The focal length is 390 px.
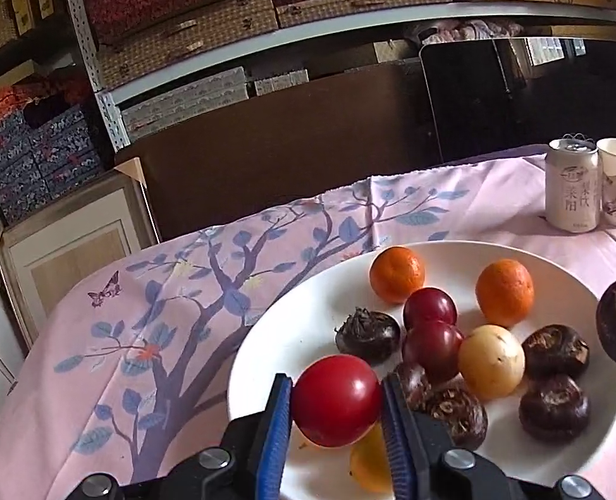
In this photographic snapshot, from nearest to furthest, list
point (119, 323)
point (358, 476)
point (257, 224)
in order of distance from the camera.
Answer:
point (358, 476)
point (119, 323)
point (257, 224)

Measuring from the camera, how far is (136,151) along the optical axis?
42.14 inches

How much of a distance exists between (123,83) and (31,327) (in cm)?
85.9

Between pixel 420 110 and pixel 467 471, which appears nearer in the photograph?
pixel 467 471

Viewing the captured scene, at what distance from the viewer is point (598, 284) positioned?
26.4 centimetres

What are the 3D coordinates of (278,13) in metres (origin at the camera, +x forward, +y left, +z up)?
(0.959, 0.093, 0.675)

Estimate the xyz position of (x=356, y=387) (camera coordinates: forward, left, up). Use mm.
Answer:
(111, -14, -41)

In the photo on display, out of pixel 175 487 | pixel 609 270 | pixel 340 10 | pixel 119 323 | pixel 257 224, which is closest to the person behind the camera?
pixel 175 487

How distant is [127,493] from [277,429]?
4.2 centimetres

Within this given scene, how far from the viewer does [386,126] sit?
1080mm

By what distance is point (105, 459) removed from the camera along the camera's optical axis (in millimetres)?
239

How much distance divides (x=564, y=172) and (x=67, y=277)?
1291 mm

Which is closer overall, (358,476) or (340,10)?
(358,476)

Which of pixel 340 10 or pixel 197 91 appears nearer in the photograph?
pixel 340 10

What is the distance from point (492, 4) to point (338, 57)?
21.27 inches

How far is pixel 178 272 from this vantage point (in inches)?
18.63

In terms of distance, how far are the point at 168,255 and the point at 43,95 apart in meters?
1.206

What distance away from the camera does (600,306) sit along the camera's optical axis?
0.120 meters

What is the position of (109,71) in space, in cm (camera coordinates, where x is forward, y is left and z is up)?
(95.8, 59.0, 53.8)

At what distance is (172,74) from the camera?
3.282 ft

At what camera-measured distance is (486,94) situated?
0.977m

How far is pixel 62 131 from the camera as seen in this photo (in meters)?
1.076

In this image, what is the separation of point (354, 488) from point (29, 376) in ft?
1.302
